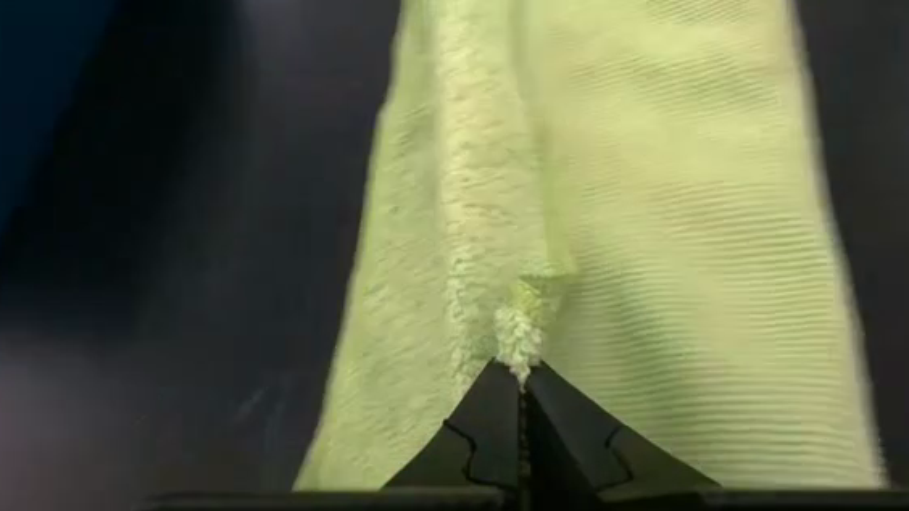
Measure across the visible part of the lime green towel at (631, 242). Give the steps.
Actual size ~ 14.0 cm
Opposite edges: (359, 244), (834, 242)
Apparent size = sqrt((834 - 359)**2 + (244 - 242)**2) = 475 px
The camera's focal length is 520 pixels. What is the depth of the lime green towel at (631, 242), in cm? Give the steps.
Distance from the camera = focal length * actual size / apparent size = 520 * 14.0 / 475 = 15.3 cm
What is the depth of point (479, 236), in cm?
13.7
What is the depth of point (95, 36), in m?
0.25
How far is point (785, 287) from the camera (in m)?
0.14
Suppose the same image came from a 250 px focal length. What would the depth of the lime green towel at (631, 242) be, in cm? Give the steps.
Distance from the camera = focal length * actual size / apparent size = 250 * 14.0 / 475 = 7.4 cm
